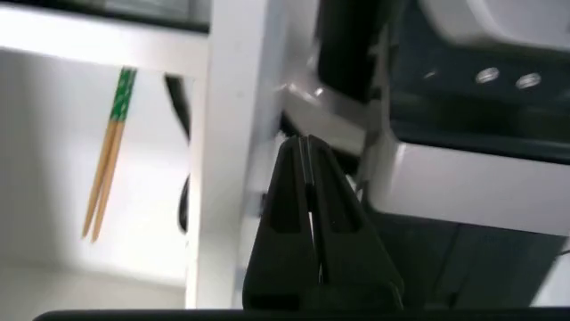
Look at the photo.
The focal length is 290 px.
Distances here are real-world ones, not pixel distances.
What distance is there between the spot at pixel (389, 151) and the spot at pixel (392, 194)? About 2.8 centimeters, straight-line.
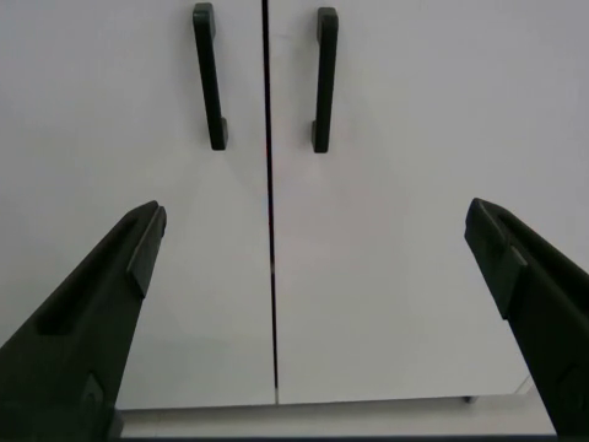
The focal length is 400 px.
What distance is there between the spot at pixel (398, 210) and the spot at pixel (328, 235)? About 7.3 centimeters, straight-line.
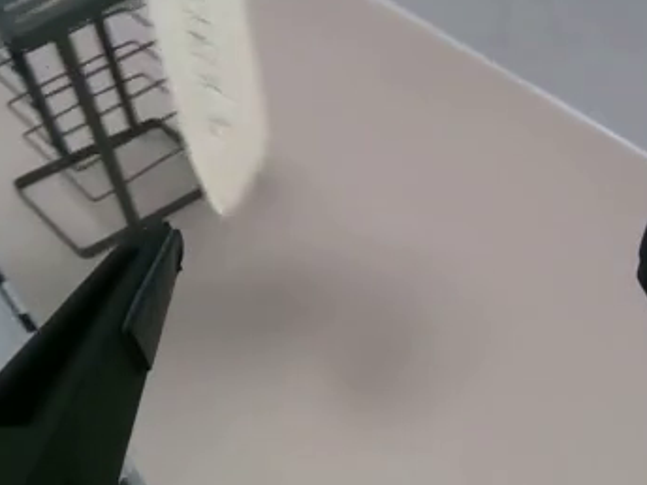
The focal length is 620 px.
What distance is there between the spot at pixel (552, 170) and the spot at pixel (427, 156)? About 12.0 centimeters, straight-line.
